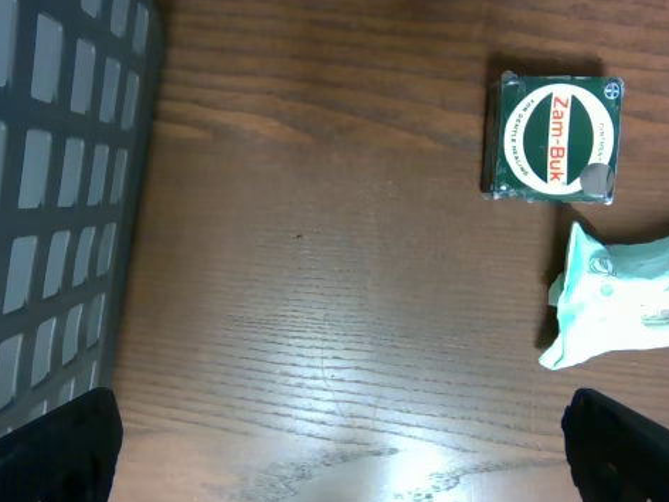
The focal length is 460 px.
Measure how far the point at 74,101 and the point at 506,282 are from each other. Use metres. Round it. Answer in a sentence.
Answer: The estimated distance from the point at 506,282 to the point at 74,101 is 0.23 m.
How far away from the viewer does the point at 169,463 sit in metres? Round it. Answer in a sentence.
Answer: The camera's distance to the point at 169,463 comes out to 0.29 m.
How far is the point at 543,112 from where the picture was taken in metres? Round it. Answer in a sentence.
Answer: Judging by eye, the point at 543,112 is 0.23 m from the camera.
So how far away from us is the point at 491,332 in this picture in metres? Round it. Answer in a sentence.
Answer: The point at 491,332 has a depth from the camera of 0.27 m.
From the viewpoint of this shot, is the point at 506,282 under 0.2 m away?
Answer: No.
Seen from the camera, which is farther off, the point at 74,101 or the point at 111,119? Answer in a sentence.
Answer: Depth comparison of the point at 74,101 and the point at 111,119: the farther is the point at 111,119.
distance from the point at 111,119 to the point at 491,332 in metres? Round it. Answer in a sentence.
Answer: The distance from the point at 111,119 to the point at 491,332 is 0.23 m.
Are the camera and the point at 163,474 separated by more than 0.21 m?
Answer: Yes.
